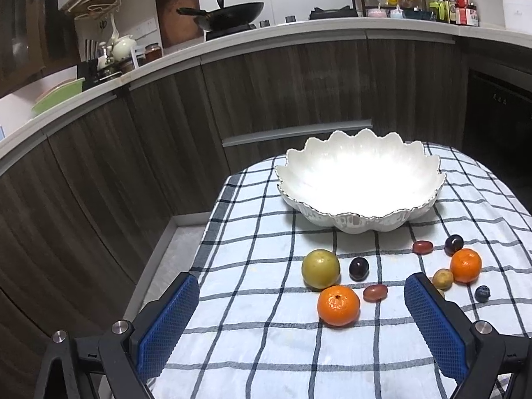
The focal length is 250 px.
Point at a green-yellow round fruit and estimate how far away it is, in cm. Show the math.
Position in the image: (321, 267)
Edges: (302, 271), (340, 267)
Apparent span = √((340 - 302)² + (271 - 267)²) = 38 px
True span ≈ 4.5 cm
Distance = focal length · true span / apparent span = 250 · 4.5 / 38 = 29.6 cm
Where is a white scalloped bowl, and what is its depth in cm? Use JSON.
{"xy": [364, 181], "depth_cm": 47.1}
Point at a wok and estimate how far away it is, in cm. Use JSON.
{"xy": [239, 14], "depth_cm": 81.4}
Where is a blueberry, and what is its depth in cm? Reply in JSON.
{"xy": [357, 268], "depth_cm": 29.7}
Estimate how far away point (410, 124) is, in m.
0.89
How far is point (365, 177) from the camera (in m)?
0.48
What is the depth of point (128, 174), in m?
0.85
